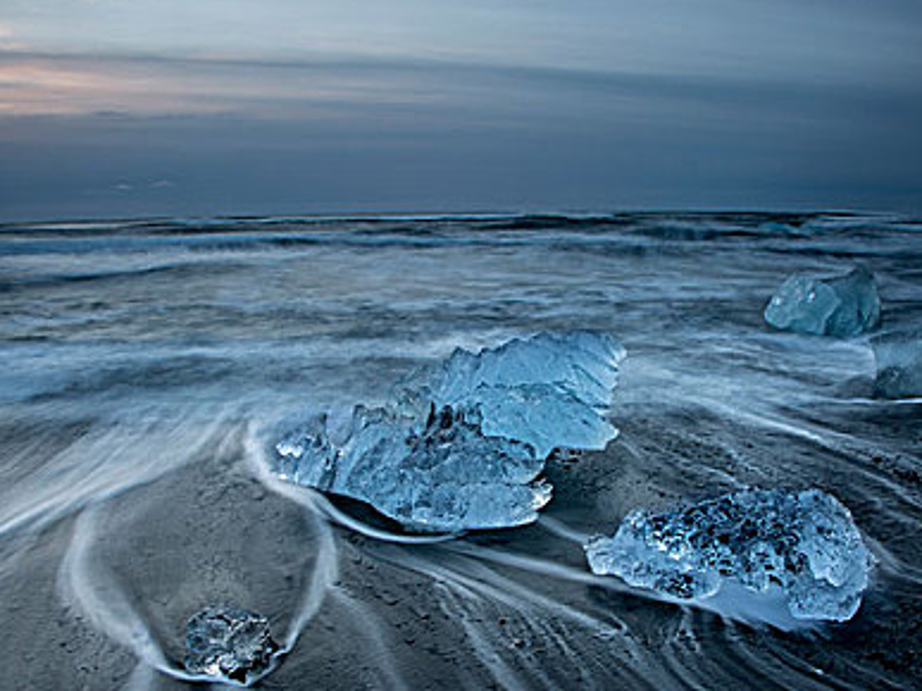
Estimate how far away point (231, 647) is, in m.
1.649
